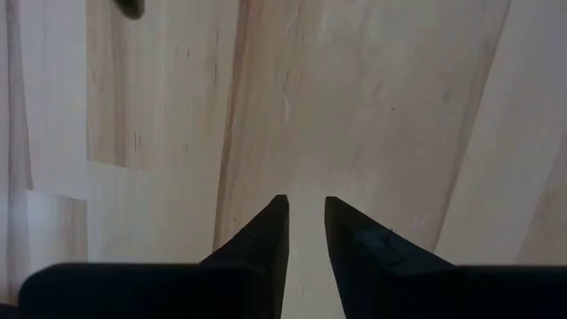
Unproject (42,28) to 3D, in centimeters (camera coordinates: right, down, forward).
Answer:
(-14.9, -8.1, 17.3)

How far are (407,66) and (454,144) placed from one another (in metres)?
0.052

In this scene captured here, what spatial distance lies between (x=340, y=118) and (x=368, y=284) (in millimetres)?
111

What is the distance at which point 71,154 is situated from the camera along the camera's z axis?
7.45 inches

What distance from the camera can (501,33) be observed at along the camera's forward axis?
0.476 feet

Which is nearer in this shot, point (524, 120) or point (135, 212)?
point (524, 120)

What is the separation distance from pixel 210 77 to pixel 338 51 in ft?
0.245

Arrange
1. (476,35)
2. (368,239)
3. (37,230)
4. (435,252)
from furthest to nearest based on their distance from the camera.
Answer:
(37,230) → (435,252) → (476,35) → (368,239)

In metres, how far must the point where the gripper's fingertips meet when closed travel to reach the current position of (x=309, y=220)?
0.072

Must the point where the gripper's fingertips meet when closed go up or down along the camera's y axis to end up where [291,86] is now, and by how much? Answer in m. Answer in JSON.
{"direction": "up", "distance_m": 0.062}

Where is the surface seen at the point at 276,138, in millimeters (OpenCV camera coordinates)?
(-5, -14, 171)

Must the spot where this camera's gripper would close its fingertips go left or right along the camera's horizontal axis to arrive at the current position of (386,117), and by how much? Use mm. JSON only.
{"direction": "right", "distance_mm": 47}

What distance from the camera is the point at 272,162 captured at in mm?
174

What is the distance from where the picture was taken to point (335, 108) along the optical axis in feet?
0.534

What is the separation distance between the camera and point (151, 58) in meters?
0.169

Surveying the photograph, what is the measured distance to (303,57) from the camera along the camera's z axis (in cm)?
15.9

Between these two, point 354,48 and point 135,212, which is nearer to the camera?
point 354,48

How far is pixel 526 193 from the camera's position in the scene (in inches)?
6.30

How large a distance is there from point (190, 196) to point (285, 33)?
11.5cm

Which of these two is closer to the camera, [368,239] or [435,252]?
[368,239]

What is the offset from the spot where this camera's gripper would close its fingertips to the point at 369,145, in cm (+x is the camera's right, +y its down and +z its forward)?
(3.8, -2.9, 5.5)

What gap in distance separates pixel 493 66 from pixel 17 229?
12.85 inches

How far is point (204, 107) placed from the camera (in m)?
0.172

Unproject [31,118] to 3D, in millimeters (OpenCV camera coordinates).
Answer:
(-167, -29, 187)

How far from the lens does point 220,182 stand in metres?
0.181

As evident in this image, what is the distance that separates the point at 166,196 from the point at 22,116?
4.29 inches

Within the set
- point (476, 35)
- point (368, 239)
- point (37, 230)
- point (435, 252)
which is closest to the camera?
point (368, 239)
